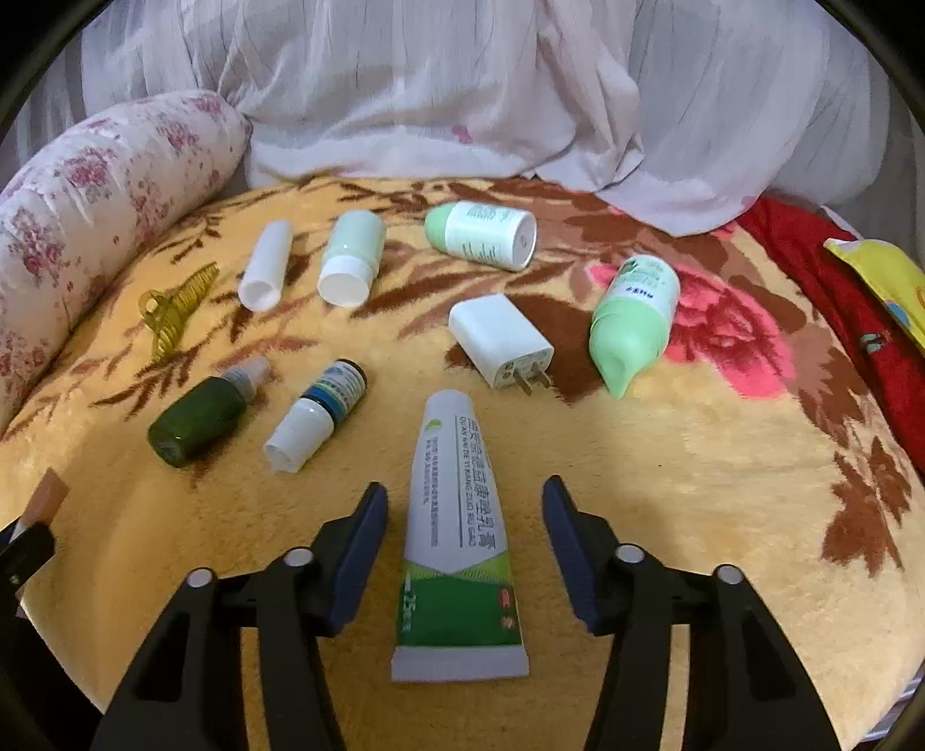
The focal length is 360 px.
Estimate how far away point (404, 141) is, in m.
0.404
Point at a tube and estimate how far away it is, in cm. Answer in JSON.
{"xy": [457, 627], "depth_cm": 8.5}
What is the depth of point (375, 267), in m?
0.226
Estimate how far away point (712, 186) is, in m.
0.295
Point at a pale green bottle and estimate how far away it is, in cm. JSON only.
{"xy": [631, 324], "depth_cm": 17.5}
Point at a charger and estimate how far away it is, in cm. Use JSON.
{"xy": [492, 332], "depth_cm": 19.0}
